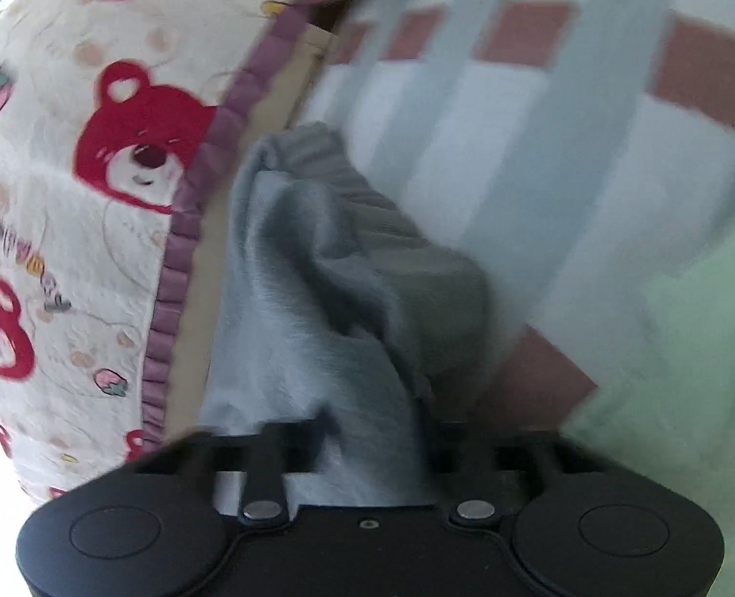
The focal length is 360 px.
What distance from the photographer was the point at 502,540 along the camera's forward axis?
4.7 centimetres

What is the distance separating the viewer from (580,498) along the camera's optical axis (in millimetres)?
52

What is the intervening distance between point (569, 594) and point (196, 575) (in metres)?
0.053

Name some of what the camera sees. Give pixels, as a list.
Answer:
- pale green blanket (689,327)
- grey garment (325,297)
- bear-print quilt (84,205)

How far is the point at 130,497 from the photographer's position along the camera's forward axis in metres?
0.050

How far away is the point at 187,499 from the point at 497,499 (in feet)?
0.191

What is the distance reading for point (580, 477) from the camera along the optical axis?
58mm

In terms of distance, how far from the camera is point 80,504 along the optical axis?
0.142 feet

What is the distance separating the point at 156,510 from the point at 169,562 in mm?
14

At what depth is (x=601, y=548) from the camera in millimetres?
38

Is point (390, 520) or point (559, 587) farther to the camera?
point (390, 520)

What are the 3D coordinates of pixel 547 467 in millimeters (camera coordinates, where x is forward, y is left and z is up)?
(67, -40, -37)

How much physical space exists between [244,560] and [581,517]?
0.057 meters

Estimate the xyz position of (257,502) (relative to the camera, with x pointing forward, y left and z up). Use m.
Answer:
(0.056, 0.020, -0.037)

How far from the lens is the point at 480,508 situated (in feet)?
0.177

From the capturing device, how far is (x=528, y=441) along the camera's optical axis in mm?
80
